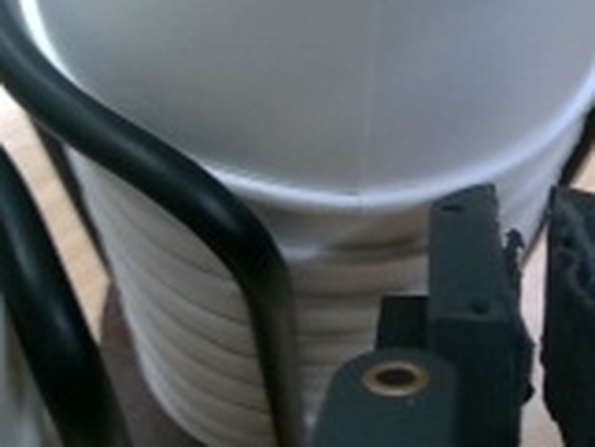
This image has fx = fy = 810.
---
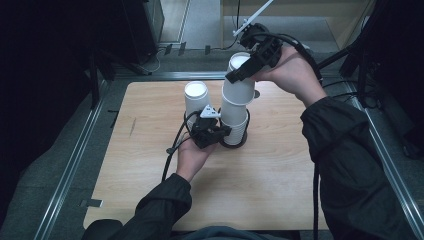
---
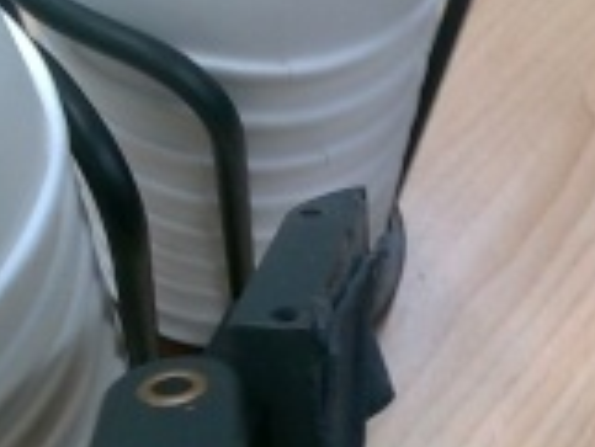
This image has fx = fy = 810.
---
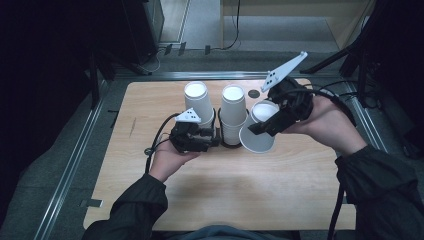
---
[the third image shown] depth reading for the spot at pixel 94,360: 14.3 cm.
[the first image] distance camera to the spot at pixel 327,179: 10.0 cm.
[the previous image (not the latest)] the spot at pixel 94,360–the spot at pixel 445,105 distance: 21.3 cm.
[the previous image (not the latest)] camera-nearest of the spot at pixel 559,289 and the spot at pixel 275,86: The spot at pixel 275,86.
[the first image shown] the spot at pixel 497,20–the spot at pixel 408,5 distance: 1.1 cm.
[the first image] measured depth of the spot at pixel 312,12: 8.4 cm.
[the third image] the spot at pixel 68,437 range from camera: 13.1 cm.
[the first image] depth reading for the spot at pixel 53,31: 10.9 cm.
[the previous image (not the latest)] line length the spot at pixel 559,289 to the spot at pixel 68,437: 19.0 cm.
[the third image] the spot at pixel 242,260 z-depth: 18.9 cm.
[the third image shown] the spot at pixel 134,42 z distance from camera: 14.5 cm.
